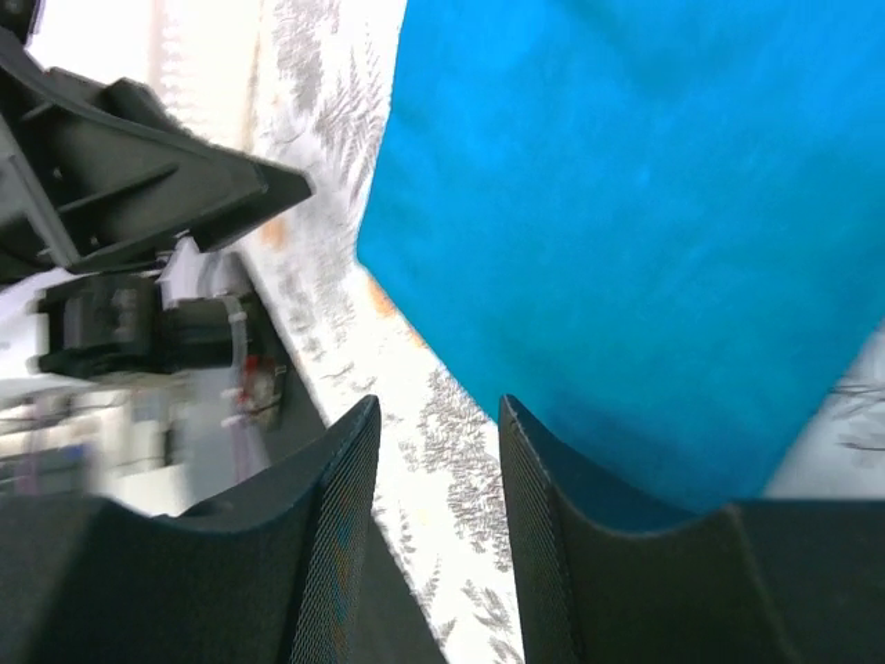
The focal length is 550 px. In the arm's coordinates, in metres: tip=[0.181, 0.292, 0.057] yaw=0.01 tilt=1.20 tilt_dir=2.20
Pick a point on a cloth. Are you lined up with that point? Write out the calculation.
Cloth: at (628, 199)
Spot straight below the gripper: (546, 398)
Offset right in the image ≈ 0.037 m
Offset up in the image ≈ 0.054 m
Image right, in the arm's axes = (cos(yaw), sin(yaw)) = (cos(0.01), sin(0.01)) = (1.000, 0.010)
Image up, in the arm's axes = (-sin(yaw), cos(yaw)) = (-0.010, 1.000)
Move = offset right * image right + offset up * image up = 0.037 * (1.000, 0.010) + 0.054 * (-0.010, 1.000) = (0.036, 0.054) m
Target = tip + move = (0.181, 0.292) + (0.036, 0.054) = (0.217, 0.346) m
Length of the move = sqrt(0.036^2 + 0.054^2) = 0.065 m
Lined up (within 0.02 m)? 0.065 >= 0.02, so no
